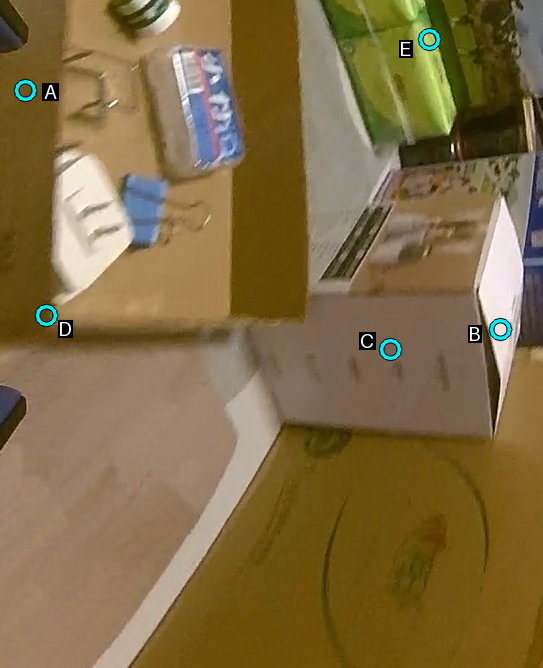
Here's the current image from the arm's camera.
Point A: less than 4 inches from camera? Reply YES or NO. NO
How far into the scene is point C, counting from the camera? 16.1 inches
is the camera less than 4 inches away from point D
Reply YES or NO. NO
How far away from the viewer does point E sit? 22.7 inches
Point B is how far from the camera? 15.3 inches
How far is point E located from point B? 14.0 inches
